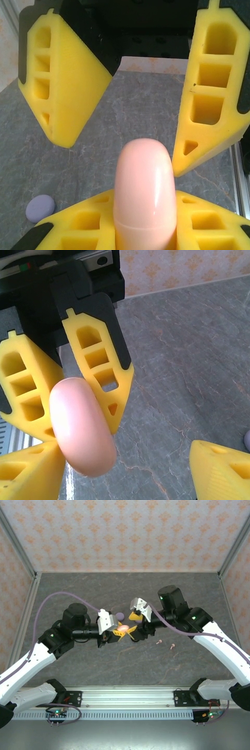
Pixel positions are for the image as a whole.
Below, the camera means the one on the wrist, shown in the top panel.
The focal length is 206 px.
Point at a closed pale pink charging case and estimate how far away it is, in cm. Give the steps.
Pixel: (144, 193)
Opposite edges: (114, 194), (175, 194)
Apparent size = 175 − 114 = 61 px
Actual size ≈ 1.9 cm
Distance from the camera = focal length × actual size / apparent size = 206 × 1.9 / 61 = 6.4 cm
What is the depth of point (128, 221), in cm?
5.8
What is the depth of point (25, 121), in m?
0.56
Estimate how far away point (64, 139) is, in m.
0.10
